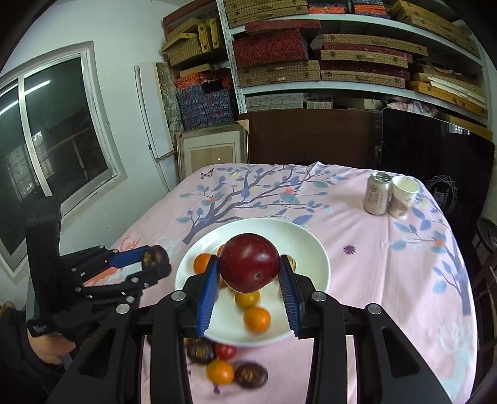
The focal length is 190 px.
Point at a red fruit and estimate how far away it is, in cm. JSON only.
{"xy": [249, 258], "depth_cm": 10.9}
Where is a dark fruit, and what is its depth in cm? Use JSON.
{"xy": [251, 375], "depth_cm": 17.0}
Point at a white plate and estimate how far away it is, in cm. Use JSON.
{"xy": [292, 240], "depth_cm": 35.4}
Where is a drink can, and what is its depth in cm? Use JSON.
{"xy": [378, 190], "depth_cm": 35.3}
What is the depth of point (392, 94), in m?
0.742
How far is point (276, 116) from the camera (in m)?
1.108
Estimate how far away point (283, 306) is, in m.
0.259
